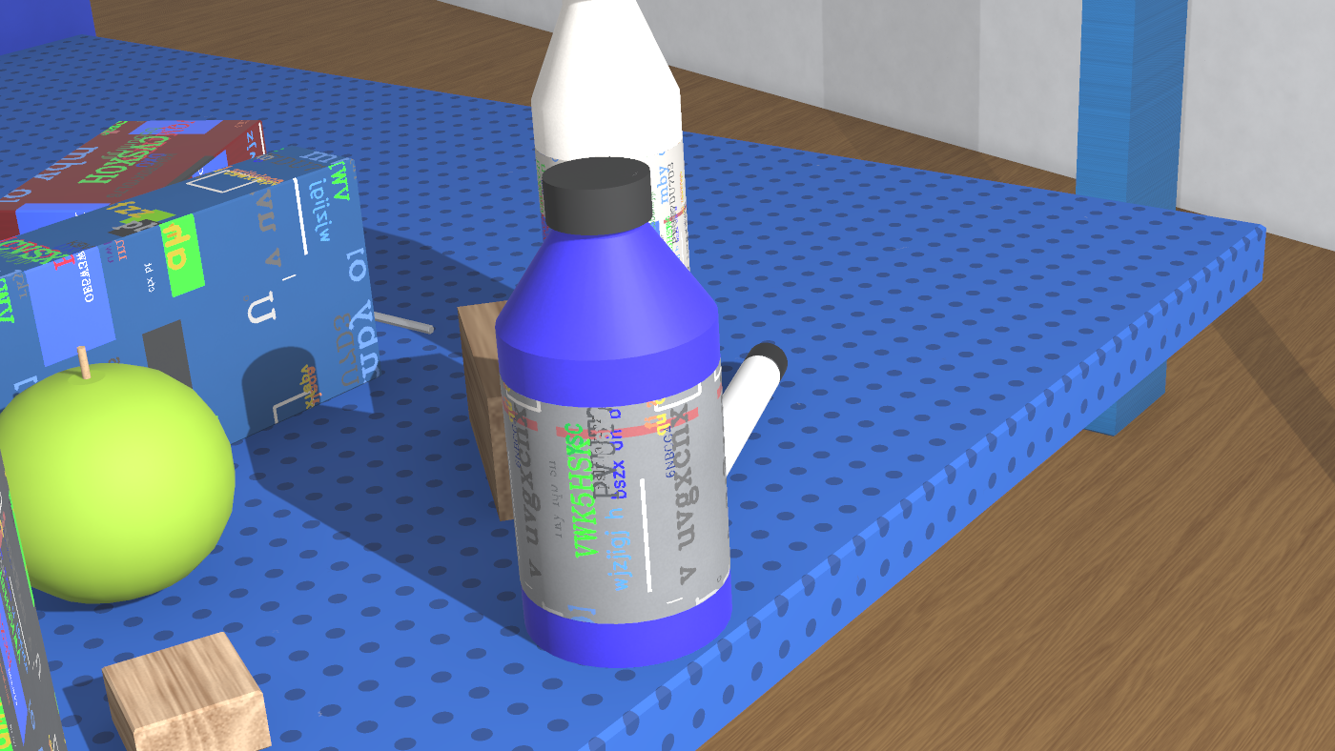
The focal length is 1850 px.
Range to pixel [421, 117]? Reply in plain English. It's 109.8 cm away.
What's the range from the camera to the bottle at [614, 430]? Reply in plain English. 50.6 cm or so.
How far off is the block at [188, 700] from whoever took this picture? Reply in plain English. The camera is 50.0 cm from the block at [188, 700].
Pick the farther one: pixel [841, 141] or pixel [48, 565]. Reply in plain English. I think pixel [841, 141].
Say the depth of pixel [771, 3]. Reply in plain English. About 414.7 cm.
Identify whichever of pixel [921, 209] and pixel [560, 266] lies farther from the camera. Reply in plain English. It would be pixel [921, 209].
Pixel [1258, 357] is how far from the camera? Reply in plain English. Somewhere near 274.0 cm.
